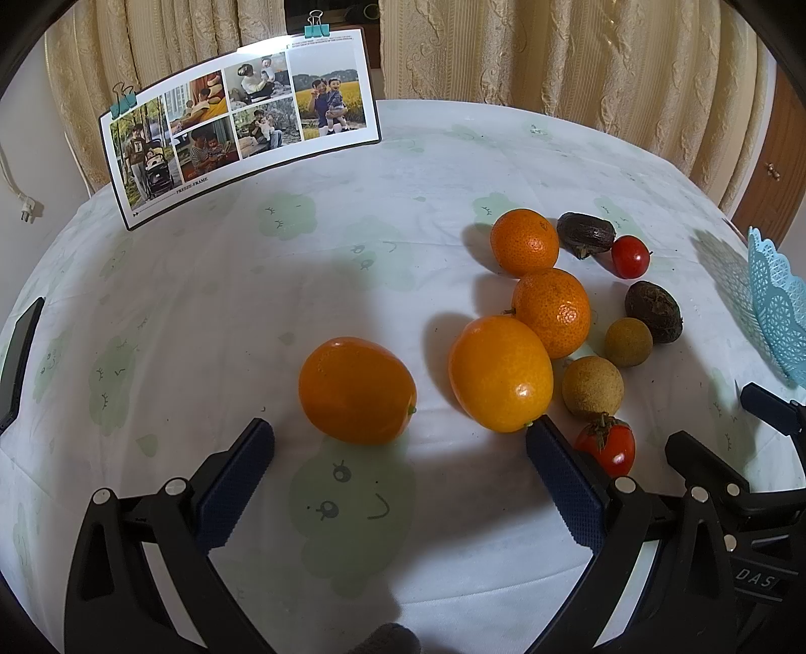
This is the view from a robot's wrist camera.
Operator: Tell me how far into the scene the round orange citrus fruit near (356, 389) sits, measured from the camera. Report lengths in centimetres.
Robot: 9.3
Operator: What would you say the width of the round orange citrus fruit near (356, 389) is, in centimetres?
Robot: 4.0
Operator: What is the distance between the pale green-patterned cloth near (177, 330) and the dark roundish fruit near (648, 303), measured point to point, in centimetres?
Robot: 26.3
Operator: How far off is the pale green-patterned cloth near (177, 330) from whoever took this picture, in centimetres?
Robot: 14.3
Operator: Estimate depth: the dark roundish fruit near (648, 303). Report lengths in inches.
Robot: 5.0
